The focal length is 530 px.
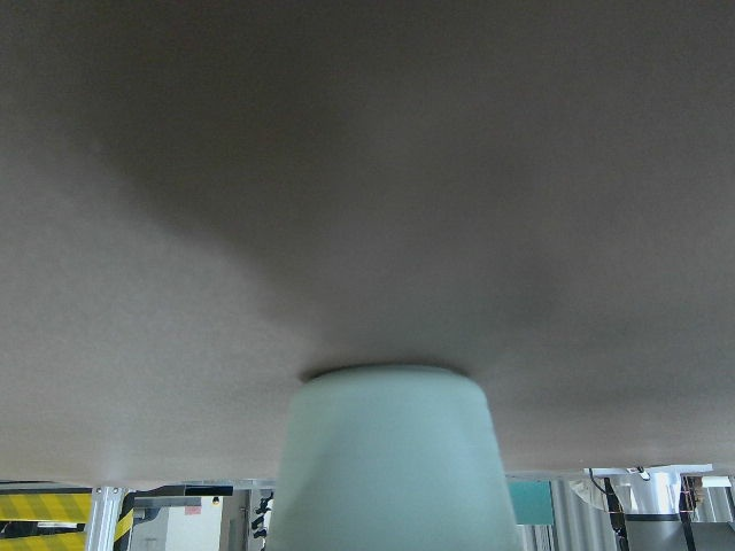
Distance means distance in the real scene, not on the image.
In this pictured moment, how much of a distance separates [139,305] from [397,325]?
50mm

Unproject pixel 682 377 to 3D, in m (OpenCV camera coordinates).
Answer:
(0.095, 0.030, 0.161)

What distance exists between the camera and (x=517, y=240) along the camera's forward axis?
0.248 ft

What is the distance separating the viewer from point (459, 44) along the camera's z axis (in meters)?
0.043

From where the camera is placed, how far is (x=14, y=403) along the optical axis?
18.6cm

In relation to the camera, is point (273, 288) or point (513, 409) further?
point (513, 409)

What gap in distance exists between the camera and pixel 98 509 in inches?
33.29

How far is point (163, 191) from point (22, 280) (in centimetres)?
4.1

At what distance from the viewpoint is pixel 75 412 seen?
20.6cm

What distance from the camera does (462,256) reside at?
0.080 metres

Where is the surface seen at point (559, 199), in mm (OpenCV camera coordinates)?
(23, -10, 65)

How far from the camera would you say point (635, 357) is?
0.139m

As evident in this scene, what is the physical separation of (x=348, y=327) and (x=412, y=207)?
0.050 metres

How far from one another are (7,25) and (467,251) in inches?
2.32

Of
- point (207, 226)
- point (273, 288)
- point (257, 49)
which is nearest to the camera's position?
point (257, 49)

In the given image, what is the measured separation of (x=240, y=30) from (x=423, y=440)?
0.340ft

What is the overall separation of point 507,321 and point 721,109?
0.064 metres

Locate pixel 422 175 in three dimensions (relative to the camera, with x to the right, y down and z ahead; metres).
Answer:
(0.006, -0.012, 0.060)

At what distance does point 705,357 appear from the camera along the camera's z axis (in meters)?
0.140

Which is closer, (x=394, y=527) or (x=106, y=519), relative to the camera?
(x=394, y=527)

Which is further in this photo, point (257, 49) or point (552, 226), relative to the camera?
point (552, 226)

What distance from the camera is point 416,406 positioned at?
130 mm

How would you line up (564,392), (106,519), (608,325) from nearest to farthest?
(608,325) → (564,392) → (106,519)
